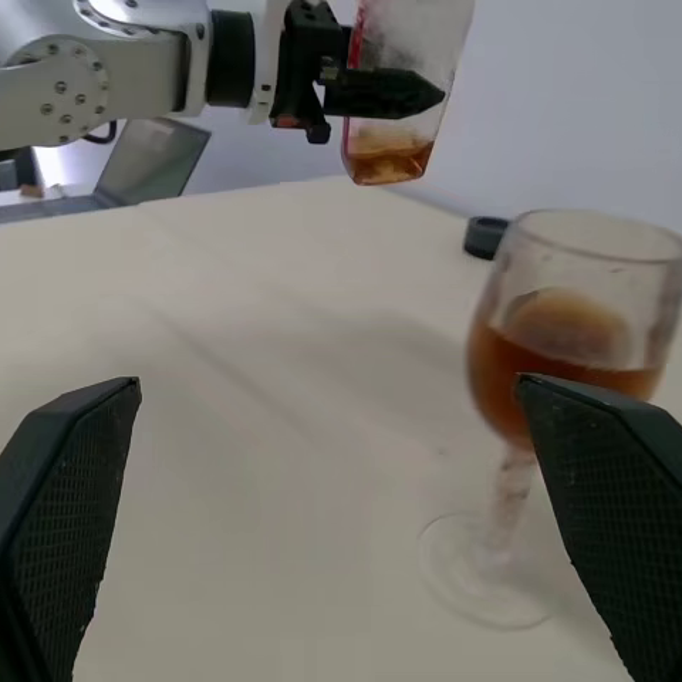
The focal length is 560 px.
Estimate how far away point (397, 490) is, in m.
0.318
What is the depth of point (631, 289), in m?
0.189
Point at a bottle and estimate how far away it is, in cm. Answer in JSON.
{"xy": [417, 36], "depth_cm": 31.1}
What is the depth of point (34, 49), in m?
0.244
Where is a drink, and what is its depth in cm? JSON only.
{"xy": [382, 157], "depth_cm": 35.8}
